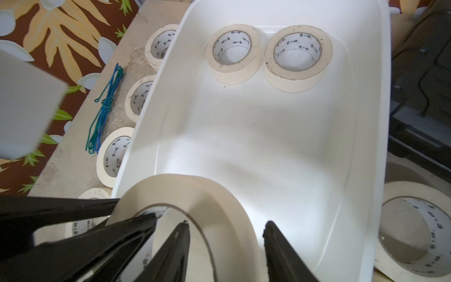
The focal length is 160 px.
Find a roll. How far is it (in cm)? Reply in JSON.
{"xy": [298, 51], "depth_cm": 32.5}
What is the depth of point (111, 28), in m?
0.504
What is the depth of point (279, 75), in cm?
27.9
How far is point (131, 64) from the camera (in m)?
0.444
